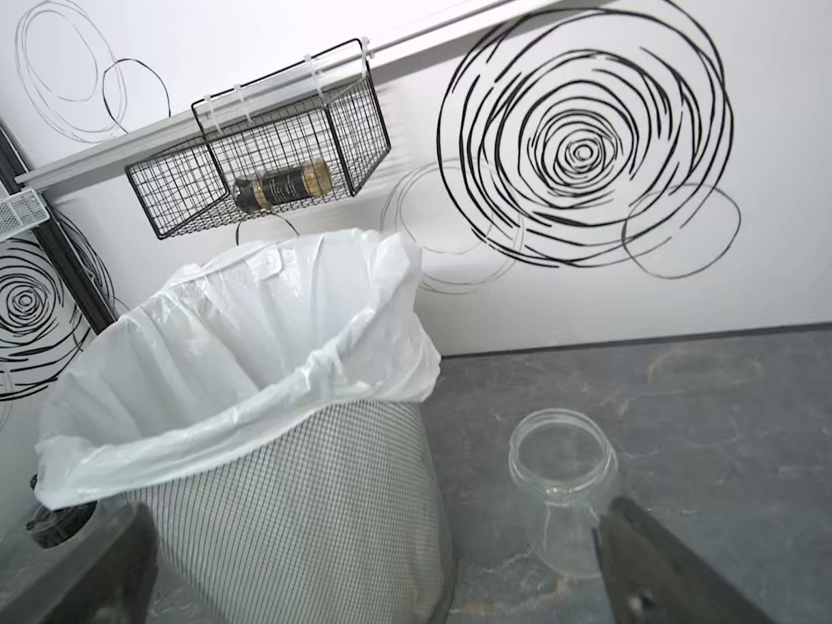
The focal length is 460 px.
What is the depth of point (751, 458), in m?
0.42
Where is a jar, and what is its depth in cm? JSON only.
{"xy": [562, 455], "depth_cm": 40.0}
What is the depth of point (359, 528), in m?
0.31
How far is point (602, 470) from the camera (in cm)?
34.5
